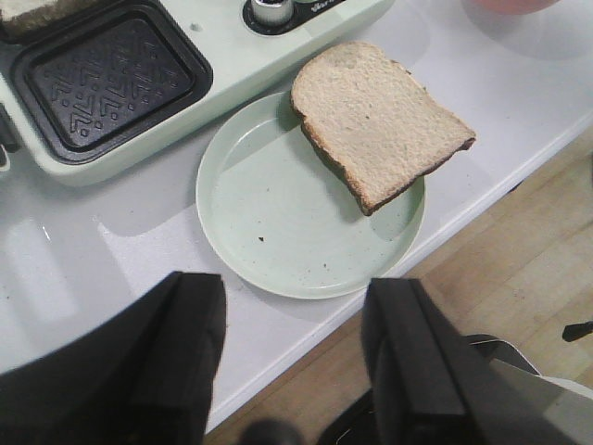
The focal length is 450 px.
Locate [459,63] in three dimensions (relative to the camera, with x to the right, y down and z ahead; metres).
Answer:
(0.156, -0.133, 0.441)

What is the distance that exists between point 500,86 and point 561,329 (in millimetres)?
949

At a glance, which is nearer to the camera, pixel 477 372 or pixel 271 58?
pixel 477 372

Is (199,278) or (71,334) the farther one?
(71,334)

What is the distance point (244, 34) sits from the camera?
0.378 meters

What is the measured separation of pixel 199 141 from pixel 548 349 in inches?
42.65

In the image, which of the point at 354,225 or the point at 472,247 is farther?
the point at 472,247

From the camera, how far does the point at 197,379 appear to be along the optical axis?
8.0 cm

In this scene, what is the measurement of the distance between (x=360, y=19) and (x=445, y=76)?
10.1 cm

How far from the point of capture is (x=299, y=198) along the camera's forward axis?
38.0 centimetres

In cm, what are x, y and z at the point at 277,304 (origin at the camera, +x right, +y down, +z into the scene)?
(-1.5, 8.0, 35.2)

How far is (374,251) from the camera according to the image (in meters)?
0.362

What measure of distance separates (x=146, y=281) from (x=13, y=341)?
0.103 m

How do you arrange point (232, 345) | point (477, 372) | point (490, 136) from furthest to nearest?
point (490, 136) > point (232, 345) > point (477, 372)

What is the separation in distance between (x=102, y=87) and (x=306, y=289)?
22.6cm

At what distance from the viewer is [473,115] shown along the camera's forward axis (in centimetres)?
41.7

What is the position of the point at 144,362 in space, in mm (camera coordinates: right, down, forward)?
(-27, 28, 81)

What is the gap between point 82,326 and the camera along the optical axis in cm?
34.5

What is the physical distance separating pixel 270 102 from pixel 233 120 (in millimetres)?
39

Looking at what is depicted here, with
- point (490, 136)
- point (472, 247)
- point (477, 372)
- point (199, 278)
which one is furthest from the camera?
point (472, 247)

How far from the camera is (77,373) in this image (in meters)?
0.070

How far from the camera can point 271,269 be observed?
35.4 cm

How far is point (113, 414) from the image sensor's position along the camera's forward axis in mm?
70
